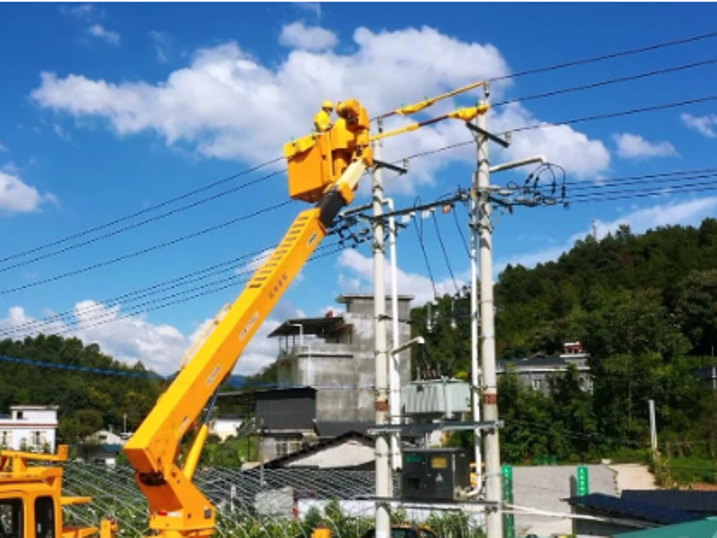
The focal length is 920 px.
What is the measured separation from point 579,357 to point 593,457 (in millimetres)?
18138

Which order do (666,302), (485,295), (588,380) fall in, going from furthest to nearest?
(666,302) → (588,380) → (485,295)

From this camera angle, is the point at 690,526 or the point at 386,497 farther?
the point at 386,497

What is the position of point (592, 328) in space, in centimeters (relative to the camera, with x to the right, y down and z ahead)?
(1537, 393, 6176)

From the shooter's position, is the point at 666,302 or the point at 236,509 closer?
the point at 236,509

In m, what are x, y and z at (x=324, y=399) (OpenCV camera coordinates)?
(-2.10, 8.08, 56.81)

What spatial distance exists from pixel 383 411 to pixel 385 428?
1258 mm

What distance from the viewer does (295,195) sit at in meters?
14.1

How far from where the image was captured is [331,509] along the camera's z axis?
27.9 metres

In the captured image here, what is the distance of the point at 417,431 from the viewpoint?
15502 mm

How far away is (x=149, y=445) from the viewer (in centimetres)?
1016

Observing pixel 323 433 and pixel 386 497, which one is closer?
pixel 386 497

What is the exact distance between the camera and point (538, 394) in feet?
198

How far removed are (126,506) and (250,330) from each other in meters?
14.3

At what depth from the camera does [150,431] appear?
33.8 ft

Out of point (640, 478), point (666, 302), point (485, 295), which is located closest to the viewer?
point (485, 295)

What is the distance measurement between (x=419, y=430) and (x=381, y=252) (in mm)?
4382

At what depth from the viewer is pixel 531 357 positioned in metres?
77.7

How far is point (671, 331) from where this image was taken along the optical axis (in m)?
63.7

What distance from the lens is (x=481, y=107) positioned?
16.4 meters

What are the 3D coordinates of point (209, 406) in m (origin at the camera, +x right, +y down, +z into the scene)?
(-1.93, 1.78, 11.77)

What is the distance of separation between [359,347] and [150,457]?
49184 millimetres

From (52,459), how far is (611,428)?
2067 inches
